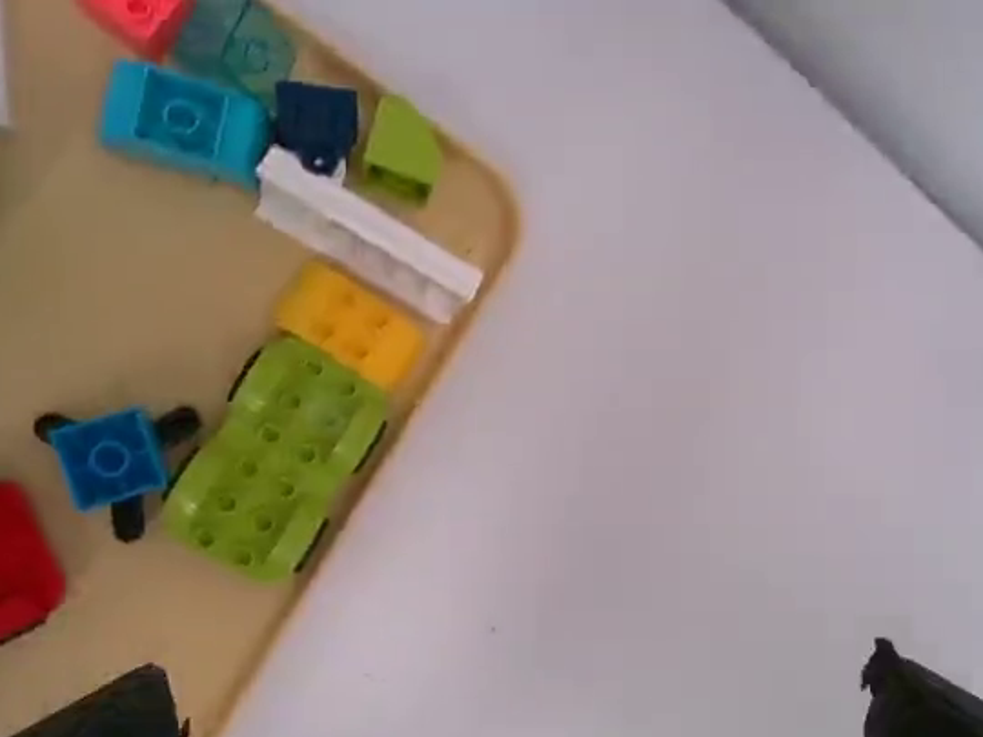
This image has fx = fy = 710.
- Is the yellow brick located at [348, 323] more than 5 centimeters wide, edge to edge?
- Nope
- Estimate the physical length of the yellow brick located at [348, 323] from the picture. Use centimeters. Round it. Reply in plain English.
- The real-world length of the yellow brick located at [348, 323] comes to approximately 6 centimeters.
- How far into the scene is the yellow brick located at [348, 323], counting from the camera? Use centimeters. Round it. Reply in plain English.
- Looking through the camera, the yellow brick located at [348, 323] is about 30 centimeters away.
